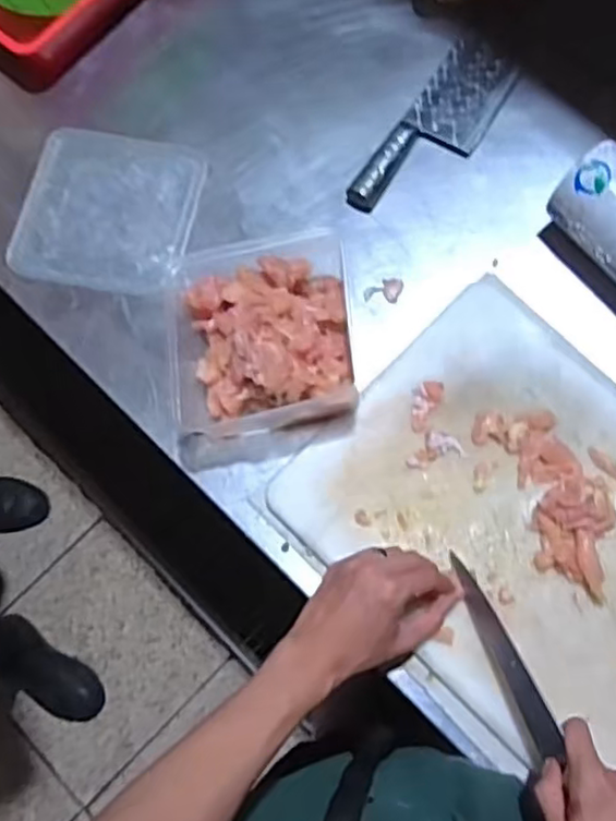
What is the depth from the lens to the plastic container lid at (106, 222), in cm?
73.4
